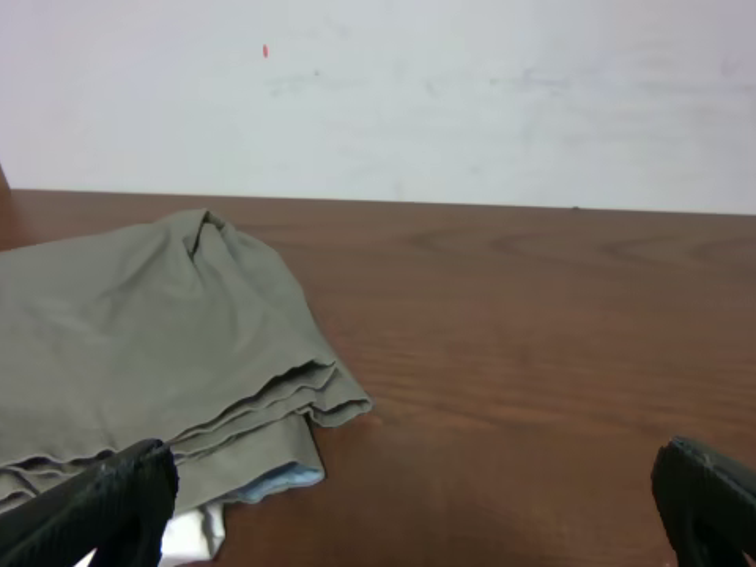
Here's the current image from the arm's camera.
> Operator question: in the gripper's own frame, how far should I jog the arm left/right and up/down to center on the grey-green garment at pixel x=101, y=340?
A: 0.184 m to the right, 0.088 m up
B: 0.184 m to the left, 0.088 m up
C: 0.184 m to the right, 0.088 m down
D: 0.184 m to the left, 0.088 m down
D
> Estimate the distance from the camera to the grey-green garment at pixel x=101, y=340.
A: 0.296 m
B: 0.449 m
A
